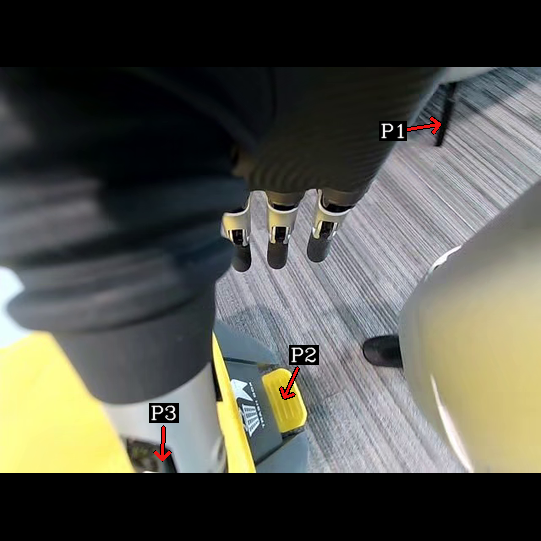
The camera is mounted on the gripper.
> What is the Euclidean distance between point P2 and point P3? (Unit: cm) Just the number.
51.5
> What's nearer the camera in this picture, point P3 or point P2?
point P3
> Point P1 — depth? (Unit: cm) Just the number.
60.5
